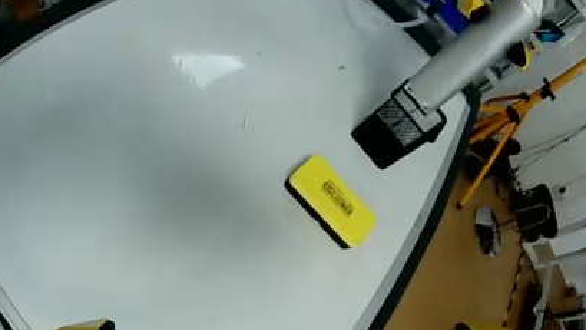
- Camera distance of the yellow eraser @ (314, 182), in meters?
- Around 0.331 m.
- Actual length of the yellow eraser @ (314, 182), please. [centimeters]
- I'd guess 10.9 cm.
